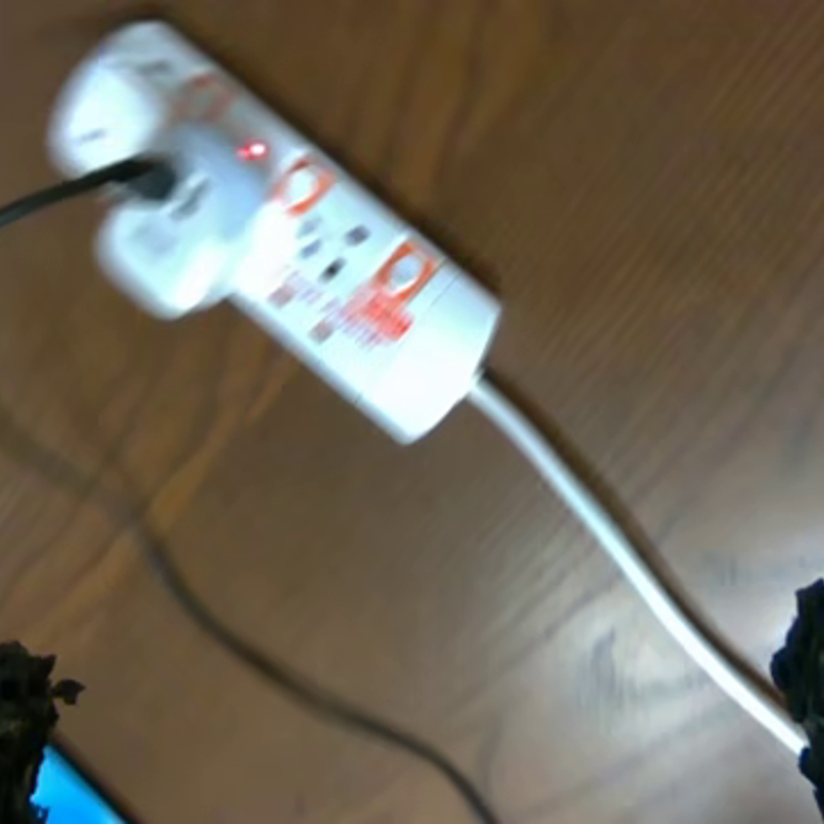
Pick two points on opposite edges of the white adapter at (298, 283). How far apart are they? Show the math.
Physical size ≈ 20.8 cm
Endpoints: (64, 91), (450, 407)
Apparent size = √((450 − 64)² + (407 − 91)²) = 499 px
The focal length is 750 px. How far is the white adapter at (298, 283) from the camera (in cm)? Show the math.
Distance from the camera = focal length × physical size ÷ apparent size = 750 × 20.8 ÷ 499 = 31.3 cm
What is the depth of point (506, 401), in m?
0.310
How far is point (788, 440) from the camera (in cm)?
28.4
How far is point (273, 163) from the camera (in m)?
0.292
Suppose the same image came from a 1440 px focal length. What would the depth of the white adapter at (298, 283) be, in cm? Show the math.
Distance from the camera = focal length × physical size ÷ apparent size = 1440 × 20.8 ÷ 499 = 60.0 cm
